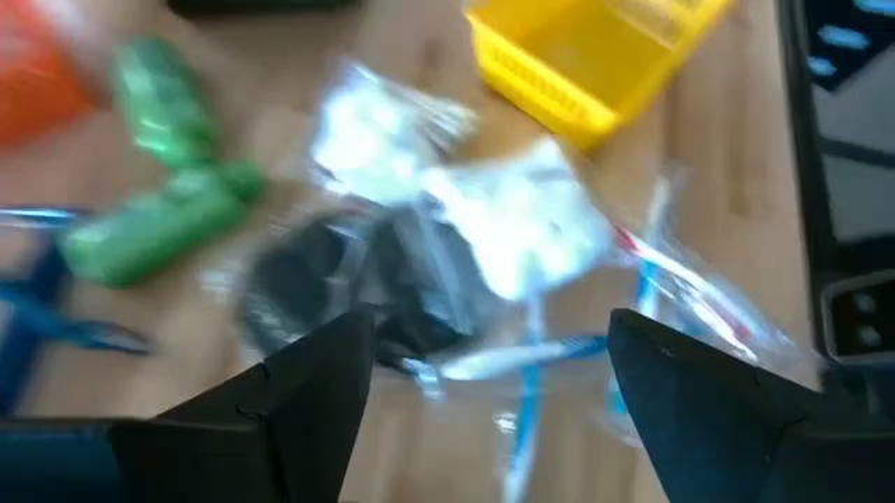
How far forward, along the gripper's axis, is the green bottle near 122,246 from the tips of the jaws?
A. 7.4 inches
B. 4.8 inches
B.
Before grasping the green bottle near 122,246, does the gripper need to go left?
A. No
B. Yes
B.
